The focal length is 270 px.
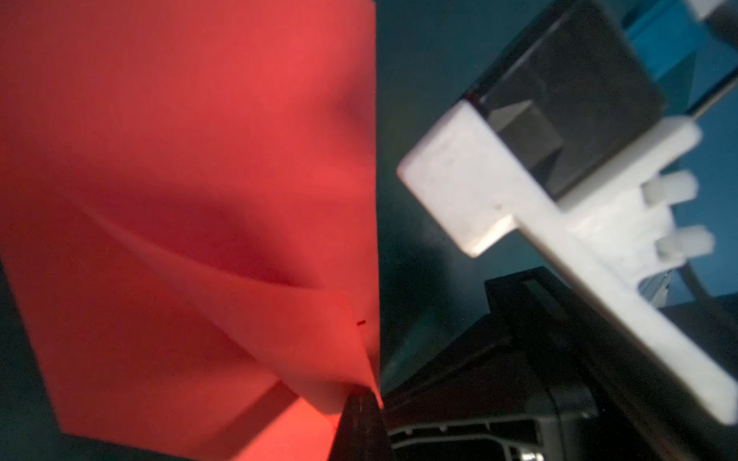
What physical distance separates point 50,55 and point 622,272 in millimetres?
131

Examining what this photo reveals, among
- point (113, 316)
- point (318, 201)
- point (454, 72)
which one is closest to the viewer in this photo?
point (113, 316)

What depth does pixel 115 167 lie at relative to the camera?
2.52 inches

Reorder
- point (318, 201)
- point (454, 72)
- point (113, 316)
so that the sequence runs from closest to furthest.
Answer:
point (113, 316) < point (318, 201) < point (454, 72)

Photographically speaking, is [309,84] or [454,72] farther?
[454,72]

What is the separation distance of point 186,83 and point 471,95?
6.9cm

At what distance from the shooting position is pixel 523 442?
0.079m

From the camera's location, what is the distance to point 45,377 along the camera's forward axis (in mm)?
60

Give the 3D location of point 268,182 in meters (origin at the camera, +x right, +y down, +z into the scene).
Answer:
(-0.030, -0.013, 0.079)

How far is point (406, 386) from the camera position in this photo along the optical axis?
0.356 feet

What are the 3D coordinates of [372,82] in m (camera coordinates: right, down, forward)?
(0.001, -0.049, 0.096)

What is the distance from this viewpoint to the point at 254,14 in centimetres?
7.3

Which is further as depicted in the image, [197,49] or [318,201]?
[318,201]

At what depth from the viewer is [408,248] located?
0.394 ft

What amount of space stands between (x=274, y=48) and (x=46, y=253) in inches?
2.90

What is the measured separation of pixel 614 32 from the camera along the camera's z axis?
0.052 meters

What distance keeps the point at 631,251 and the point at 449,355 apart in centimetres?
6.8

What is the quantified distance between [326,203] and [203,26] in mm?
53

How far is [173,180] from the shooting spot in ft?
0.223

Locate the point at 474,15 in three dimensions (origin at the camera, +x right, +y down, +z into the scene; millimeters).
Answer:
(45, -86, 120)

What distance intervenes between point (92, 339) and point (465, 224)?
93 mm

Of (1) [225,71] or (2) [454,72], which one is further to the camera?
(2) [454,72]

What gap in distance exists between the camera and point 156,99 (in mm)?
66
